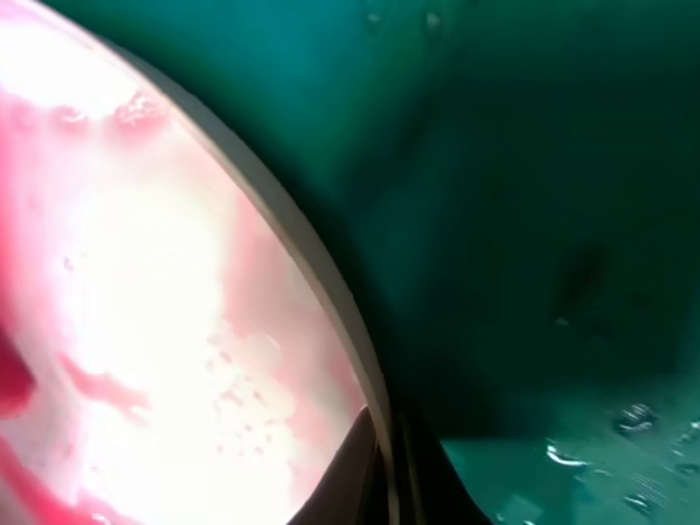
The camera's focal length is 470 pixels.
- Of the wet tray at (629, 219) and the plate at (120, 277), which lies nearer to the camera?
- The wet tray, I think.
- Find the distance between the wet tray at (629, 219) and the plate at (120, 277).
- Roughly 11.0 centimetres.
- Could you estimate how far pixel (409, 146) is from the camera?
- It's 7.8 centimetres away.
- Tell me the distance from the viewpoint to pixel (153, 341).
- Pixel (153, 341) sits about 12.2 centimetres away.
